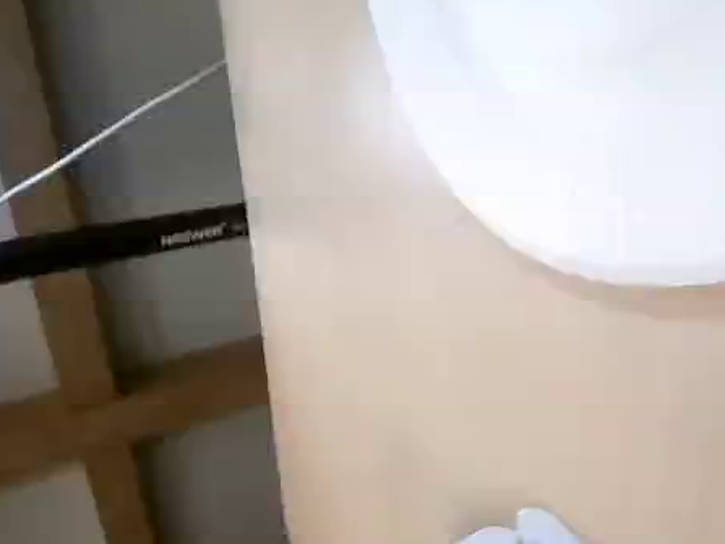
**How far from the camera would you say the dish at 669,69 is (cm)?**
11.2 cm

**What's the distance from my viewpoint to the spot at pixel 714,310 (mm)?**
117 mm

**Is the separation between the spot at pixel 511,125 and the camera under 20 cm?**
yep

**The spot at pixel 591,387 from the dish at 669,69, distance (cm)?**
8.0 cm

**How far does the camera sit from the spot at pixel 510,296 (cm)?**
16.7 cm

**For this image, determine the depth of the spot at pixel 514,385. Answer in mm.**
173 mm

